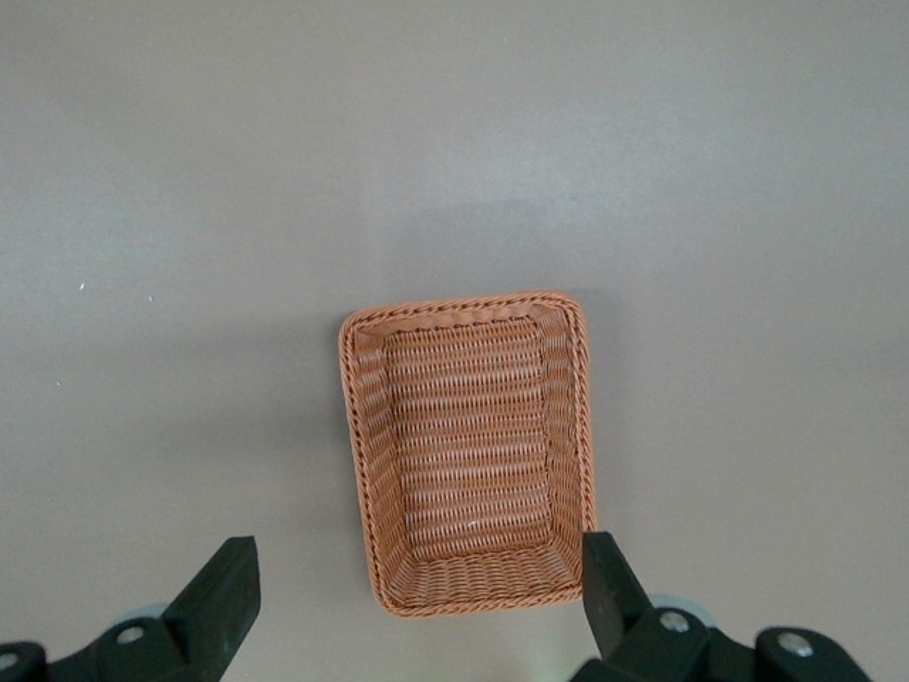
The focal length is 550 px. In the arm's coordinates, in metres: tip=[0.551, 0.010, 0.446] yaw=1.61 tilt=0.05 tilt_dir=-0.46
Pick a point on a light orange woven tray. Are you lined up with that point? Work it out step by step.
Light orange woven tray: at (465, 391)
Spot straight below the gripper: (453, 334)
Offset right in the picture ≈ 0.012 m
Offset up in the picture ≈ -0.064 m
Picture right, in the arm's axes = (cos(yaw), sin(yaw)) = (cos(1.61), sin(1.61)) = (-0.039, 0.999)
Picture up, in the arm's axes = (-sin(yaw), cos(yaw)) = (-0.999, -0.039)
Move = offset right * picture right + offset up * picture up = 0.012 * (-0.039, 0.999) + (-0.064) * (-0.999, -0.039) = (0.063, 0.014) m
Target = tip + move = (0.551, 0.010) + (0.063, 0.014) = (0.614, 0.024) m
Length of the move = sqrt(0.063^2 + 0.014^2) = 0.065 m
Lined up (within 0.02 m)? 0.065 >= 0.02, so no
